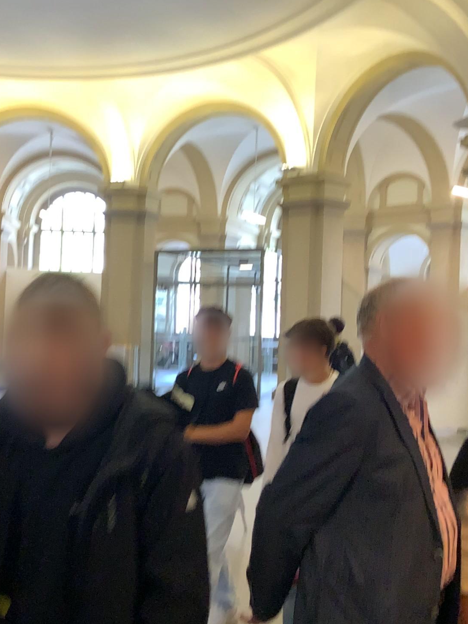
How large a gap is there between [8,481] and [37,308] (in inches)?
15.3

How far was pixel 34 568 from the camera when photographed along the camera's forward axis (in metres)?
1.36

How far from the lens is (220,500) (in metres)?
3.48

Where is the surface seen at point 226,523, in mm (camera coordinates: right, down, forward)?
(-38, 1088, 3545)

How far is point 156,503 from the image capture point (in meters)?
1.36

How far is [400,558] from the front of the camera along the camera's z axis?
1.58 metres

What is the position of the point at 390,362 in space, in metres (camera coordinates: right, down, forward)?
(0.39, 0.13, 1.71)

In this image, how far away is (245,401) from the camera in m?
3.49

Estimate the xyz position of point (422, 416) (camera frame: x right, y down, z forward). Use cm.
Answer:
(47, 26, 173)

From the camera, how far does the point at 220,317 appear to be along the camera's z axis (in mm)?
3539

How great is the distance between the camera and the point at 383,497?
63.2 inches

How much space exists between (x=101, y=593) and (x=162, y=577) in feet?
0.40

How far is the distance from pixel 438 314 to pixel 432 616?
0.71m

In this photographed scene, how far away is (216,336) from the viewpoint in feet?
11.5

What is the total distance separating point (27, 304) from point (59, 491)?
0.38 m

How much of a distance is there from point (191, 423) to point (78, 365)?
221cm

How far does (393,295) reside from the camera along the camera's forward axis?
172 cm
